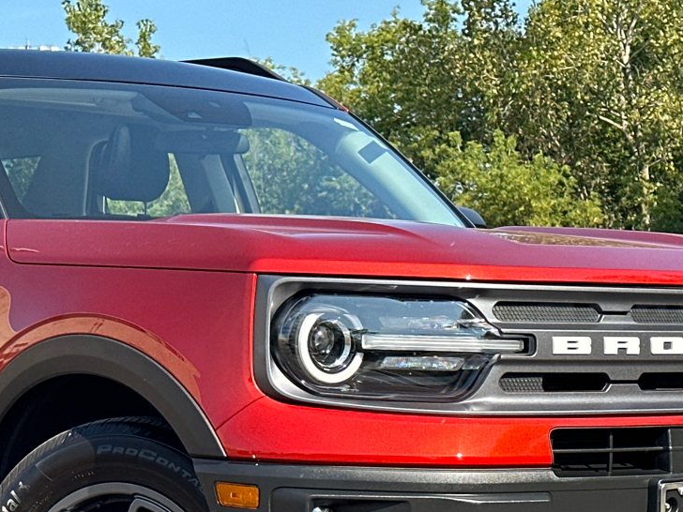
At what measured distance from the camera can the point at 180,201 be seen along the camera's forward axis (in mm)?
5588

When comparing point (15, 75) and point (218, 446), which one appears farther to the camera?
point (15, 75)

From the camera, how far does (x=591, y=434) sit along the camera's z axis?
14.1ft

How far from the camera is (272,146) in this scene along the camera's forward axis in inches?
238

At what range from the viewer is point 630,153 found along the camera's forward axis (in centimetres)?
5830

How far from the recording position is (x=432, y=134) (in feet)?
198

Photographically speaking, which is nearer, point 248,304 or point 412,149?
point 248,304

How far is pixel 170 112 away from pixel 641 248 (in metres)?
1.85

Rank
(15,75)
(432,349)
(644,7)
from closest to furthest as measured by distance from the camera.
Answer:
(432,349) < (15,75) < (644,7)

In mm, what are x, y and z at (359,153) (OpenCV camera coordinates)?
(63, -367, 6191)

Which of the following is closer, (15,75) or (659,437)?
(659,437)

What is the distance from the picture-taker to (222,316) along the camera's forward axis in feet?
13.9

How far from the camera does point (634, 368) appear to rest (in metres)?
4.43

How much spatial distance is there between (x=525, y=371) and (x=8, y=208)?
174 cm

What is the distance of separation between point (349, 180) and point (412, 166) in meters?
0.67

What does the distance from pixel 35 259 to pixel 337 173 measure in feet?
4.80

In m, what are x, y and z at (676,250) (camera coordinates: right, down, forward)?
(0.93, -0.01, 4.85)

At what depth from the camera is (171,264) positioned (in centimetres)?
443

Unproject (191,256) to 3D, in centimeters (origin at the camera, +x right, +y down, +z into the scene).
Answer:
(-38, 0, 438)

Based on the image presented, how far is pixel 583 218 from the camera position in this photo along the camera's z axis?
53296 millimetres

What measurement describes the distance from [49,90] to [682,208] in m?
50.5

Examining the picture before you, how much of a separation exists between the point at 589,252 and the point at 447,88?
187 ft

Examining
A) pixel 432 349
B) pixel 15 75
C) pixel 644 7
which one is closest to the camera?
pixel 432 349
